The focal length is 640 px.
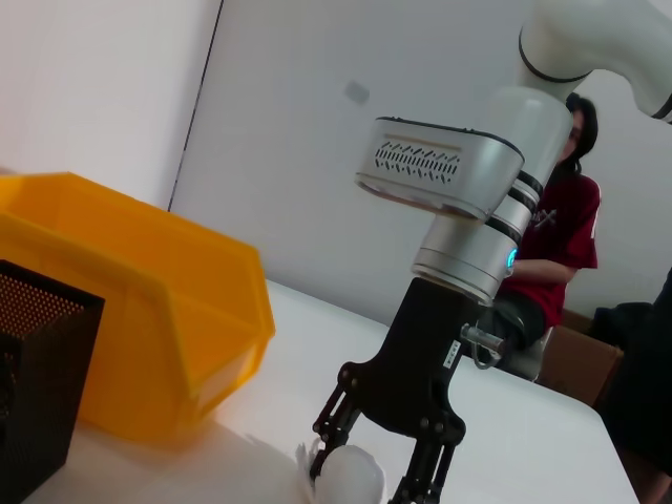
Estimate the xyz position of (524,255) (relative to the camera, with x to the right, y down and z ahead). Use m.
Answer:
(0.636, 0.002, 2.089)

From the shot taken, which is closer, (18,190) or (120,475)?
(120,475)

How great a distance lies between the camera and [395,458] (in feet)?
1.65

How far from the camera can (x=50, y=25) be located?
51.5cm

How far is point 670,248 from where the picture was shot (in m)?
2.59

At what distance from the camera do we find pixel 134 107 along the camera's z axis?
2.241 feet

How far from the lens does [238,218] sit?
84.0 cm

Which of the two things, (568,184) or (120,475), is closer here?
(120,475)

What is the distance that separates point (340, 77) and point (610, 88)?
2069mm

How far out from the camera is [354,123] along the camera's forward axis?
2.577 ft

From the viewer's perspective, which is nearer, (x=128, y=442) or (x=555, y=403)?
(x=128, y=442)

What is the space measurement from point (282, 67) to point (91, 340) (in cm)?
52.5

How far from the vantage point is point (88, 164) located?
0.64 meters

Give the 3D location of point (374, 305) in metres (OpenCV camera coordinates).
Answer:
(0.058, 0.064, 0.822)

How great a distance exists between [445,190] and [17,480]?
0.27 m

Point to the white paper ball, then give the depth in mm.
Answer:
(352, 476), 393 mm

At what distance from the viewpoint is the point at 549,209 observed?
2049mm

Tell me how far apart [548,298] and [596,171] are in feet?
2.66
